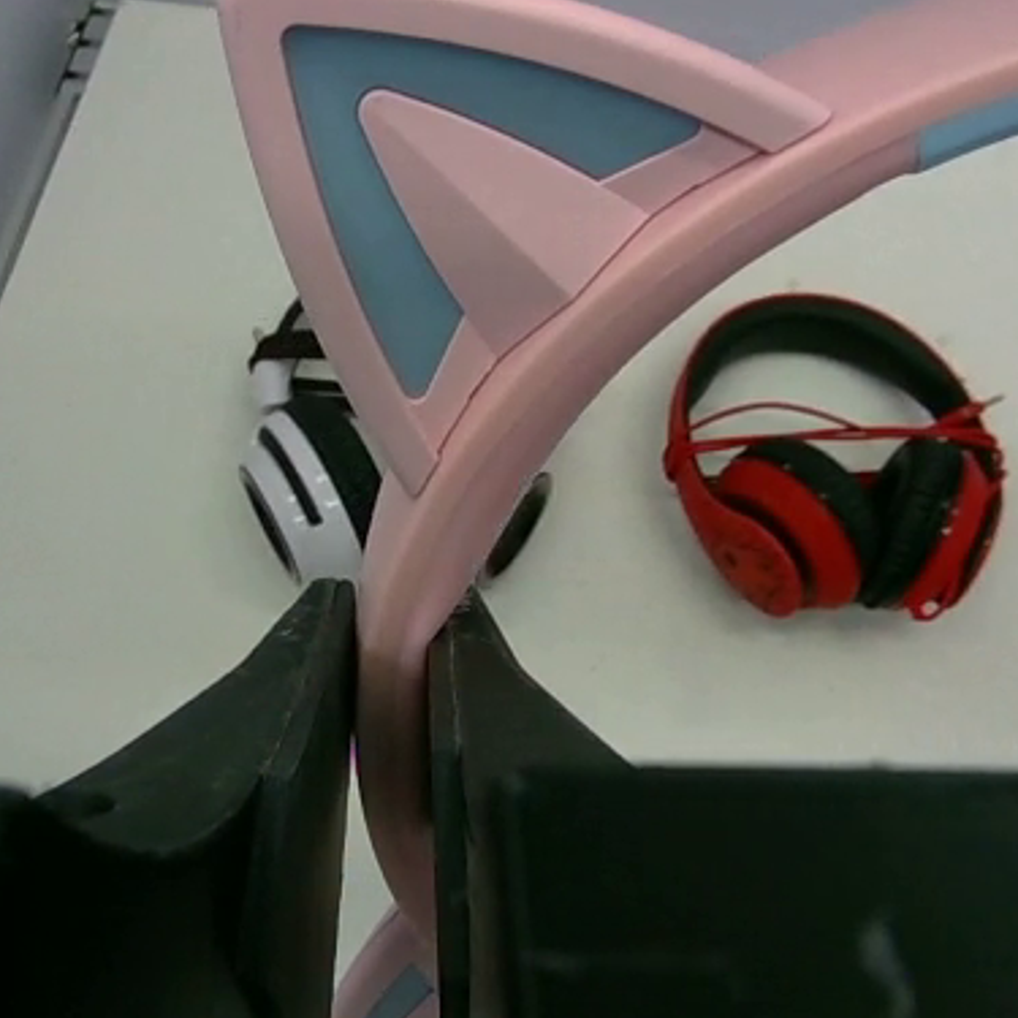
Operator: Would the red-and-black headphones at pixel (802, 533) make it through a 9 cm-wide passage?
A: Yes B: No
Robot: B: No
Operator: Give me the range from the camera to the cat ear at pixel (465, 139).
A: 7 cm B: 10 cm
Robot: B: 10 cm
Operator: What depth would a depth sensor at the camera report for the red-and-black headphones at pixel (802, 533)?
A: 48 cm B: 77 cm
Robot: A: 48 cm
Operator: Find the real distance, not the image one, between the black-and-white headphones at pixel (308, 470) and the red-and-black headphones at pixel (802, 533).
A: 47 cm B: 11 cm C: 23 cm
Robot: C: 23 cm
